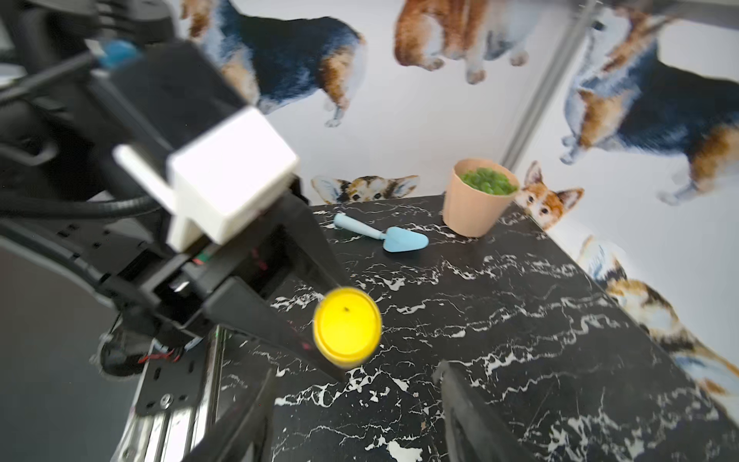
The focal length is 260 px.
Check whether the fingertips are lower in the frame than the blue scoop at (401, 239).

yes

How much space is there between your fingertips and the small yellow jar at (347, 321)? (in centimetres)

3.0

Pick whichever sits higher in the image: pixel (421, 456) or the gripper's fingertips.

the gripper's fingertips

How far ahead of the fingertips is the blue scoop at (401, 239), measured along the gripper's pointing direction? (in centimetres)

41.1

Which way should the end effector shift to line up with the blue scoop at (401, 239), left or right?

right

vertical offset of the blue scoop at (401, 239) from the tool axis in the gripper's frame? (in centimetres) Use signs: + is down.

16.0

